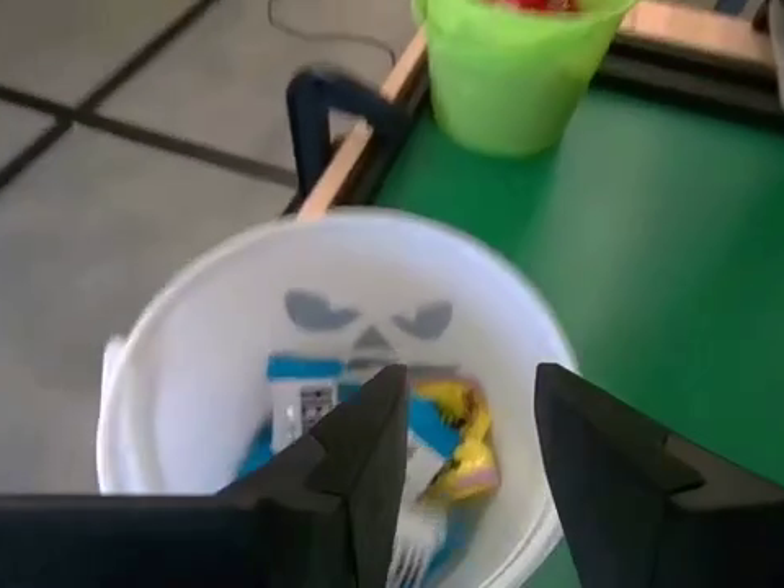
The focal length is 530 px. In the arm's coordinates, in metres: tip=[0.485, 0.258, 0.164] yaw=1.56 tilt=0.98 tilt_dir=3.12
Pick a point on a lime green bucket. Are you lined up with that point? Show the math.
Lime green bucket: pixel (515, 57)
Going straight down, the gripper lands at: (450, 522)
Gap right in the picture ≈ 0.042 m
Gap up in the picture ≈ 0.256 m
Picture right, in the arm's axes = (cos(yaw), sin(yaw)) = (cos(1.56), sin(1.56)) = (0.011, 1.000)
Picture up, in the arm's axes = (-sin(yaw), cos(yaw)) = (-1.000, 0.011)
Move = gap right * picture right + gap up * picture up = 0.042 * (0.011, 1.000) + 0.256 * (-1.000, 0.011) = (-0.256, 0.045) m
New position = tip + move = (0.485, 0.258) + (-0.256, 0.045) = (0.229, 0.303) m
Length of the move = sqrt((-0.256)^2 + 0.045^2) = 0.260 m
Lined up (within 0.02 m)? 0.260 >= 0.02, so no
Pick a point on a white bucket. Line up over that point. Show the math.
White bucket: pixel (373, 258)
Going straight down, the gripper lands at: (450, 522)
Gap right in the picture ≈ -0.033 m
Gap up in the picture ≈ 0.092 m
Picture right, in the arm's axes = (cos(yaw), sin(yaw)) = (cos(1.56), sin(1.56)) = (0.011, 1.000)
Picture up, in the arm's axes = (-sin(yaw), cos(yaw)) = (-1.000, 0.011)
Move = gap right * picture right + gap up * picture up = -0.033 * (0.011, 1.000) + 0.092 * (-1.000, 0.011) = (-0.092, -0.032) m
New position = tip + move = (0.485, 0.258) + (-0.092, -0.032) = (0.393, 0.226) m
Length of the move = sqrt((-0.092)^2 + (-0.032)^2) = 0.097 m
Lined up already (within 0.02 m)? 0.097 >= 0.02, so no
